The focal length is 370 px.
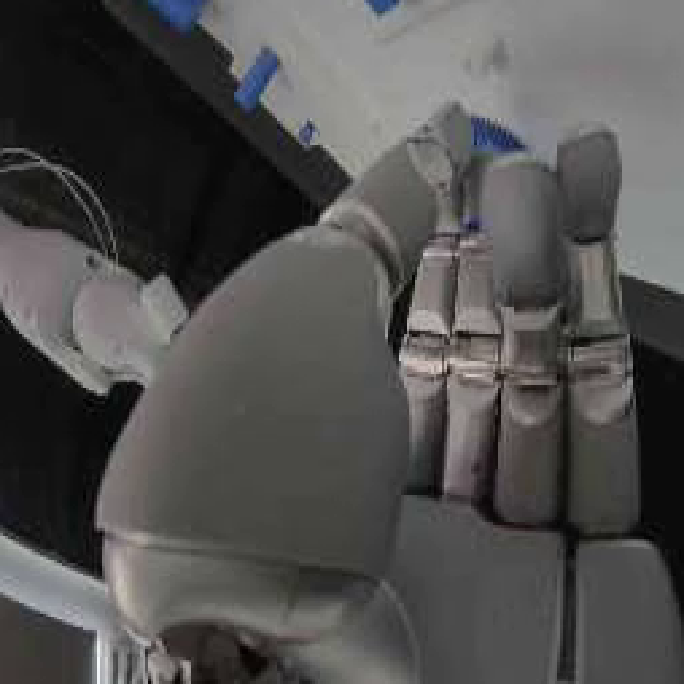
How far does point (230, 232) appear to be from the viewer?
4.102ft

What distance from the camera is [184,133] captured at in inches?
40.54

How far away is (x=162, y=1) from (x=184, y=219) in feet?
3.361

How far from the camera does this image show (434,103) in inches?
6.73

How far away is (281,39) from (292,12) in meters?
0.028

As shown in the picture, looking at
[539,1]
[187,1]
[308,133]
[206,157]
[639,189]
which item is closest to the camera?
[539,1]

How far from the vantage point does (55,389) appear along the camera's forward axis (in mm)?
1154

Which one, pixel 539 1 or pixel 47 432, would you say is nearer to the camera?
pixel 539 1

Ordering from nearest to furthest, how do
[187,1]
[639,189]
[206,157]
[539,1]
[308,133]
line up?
[539,1] → [639,189] → [187,1] → [308,133] → [206,157]

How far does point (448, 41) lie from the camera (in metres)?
0.126

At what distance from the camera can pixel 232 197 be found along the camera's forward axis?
1213 mm

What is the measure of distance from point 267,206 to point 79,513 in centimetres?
135.4

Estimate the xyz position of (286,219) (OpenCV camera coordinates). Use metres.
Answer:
(-0.208, -0.362, 1.313)

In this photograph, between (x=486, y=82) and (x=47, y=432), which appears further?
(x=47, y=432)

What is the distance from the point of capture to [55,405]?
1170 mm

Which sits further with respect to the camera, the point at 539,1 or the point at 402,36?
the point at 402,36

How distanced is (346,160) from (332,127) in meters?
0.055

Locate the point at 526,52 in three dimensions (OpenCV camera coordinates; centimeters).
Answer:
(6.7, -8.3, 10.4)

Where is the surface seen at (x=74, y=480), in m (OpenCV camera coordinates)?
(-1.121, 0.496, 1.285)

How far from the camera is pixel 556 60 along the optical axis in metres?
0.097

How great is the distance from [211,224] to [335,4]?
1172mm

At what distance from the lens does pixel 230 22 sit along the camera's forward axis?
23.9 centimetres

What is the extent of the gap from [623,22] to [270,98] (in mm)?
300
